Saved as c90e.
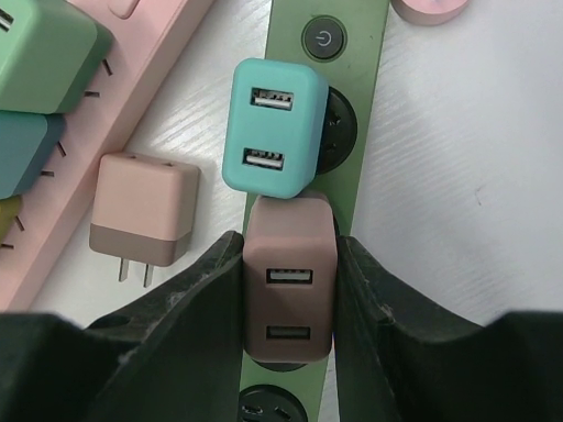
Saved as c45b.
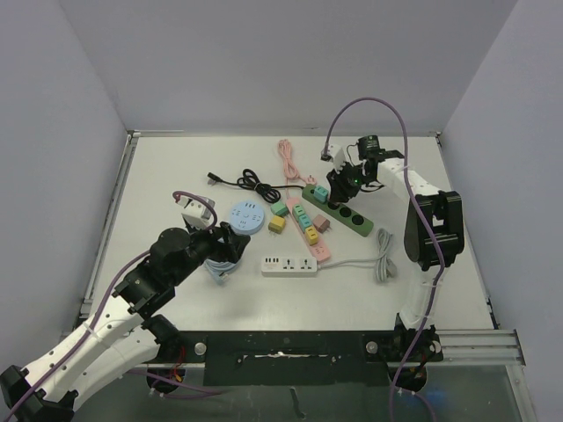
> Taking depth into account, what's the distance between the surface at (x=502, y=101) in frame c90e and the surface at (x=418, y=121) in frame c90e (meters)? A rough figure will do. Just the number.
0.04
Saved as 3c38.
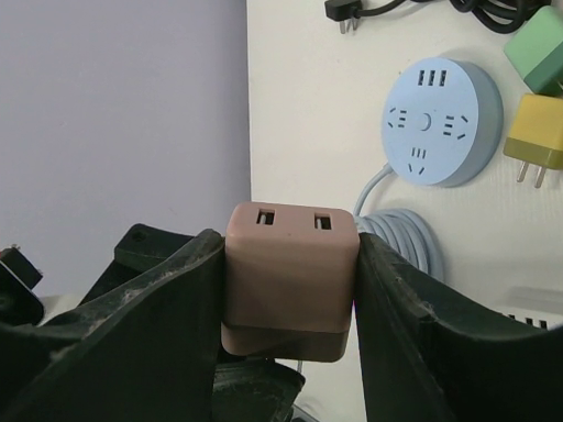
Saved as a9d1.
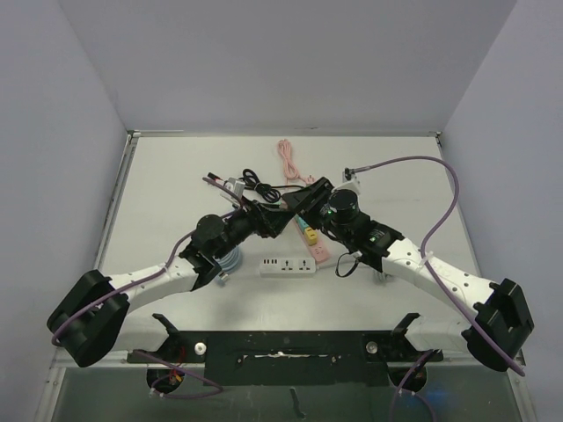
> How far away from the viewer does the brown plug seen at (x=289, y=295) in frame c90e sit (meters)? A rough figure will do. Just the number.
0.12
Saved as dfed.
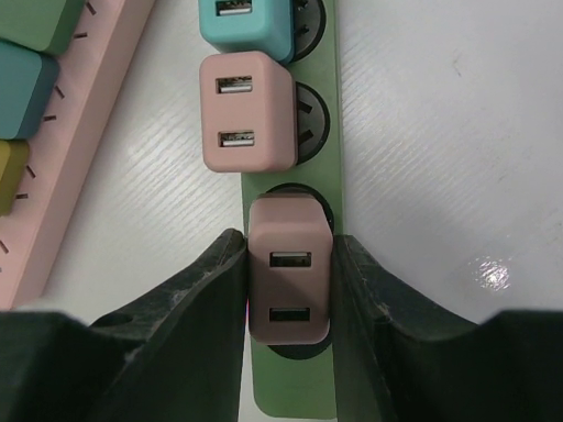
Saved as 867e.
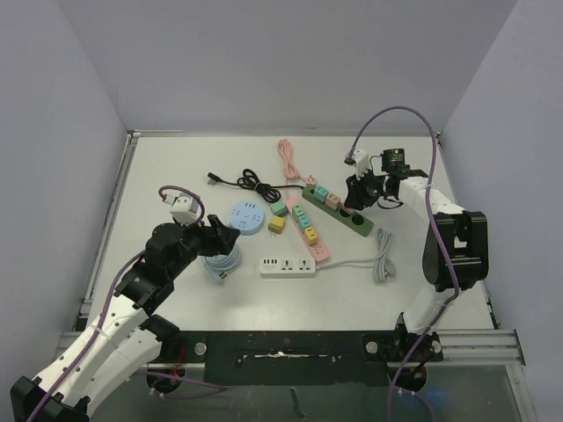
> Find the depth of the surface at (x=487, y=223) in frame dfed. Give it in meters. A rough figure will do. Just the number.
0.21
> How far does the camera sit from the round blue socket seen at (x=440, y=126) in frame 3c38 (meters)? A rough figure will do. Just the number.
0.34
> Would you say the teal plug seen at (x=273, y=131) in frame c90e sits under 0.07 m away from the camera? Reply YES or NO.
NO
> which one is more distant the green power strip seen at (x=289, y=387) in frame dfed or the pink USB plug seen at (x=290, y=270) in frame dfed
green power strip
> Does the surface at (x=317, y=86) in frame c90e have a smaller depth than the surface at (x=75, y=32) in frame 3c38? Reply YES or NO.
YES
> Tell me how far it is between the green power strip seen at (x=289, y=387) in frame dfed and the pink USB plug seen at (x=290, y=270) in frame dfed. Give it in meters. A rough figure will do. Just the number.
0.10
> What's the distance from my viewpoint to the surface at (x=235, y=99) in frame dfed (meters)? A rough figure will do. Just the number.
0.14
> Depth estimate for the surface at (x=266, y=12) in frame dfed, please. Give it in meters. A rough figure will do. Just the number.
0.14
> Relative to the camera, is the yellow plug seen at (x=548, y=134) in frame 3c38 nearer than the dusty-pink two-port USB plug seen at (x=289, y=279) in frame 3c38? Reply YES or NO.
NO
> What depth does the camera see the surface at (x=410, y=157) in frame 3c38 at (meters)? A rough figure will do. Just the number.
0.37
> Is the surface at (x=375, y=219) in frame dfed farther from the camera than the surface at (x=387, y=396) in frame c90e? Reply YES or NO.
YES
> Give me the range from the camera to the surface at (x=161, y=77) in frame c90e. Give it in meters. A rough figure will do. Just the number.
0.20
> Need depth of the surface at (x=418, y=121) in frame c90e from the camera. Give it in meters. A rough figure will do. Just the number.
0.19
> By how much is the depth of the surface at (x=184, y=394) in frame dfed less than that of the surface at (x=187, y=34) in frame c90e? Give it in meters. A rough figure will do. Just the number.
0.12
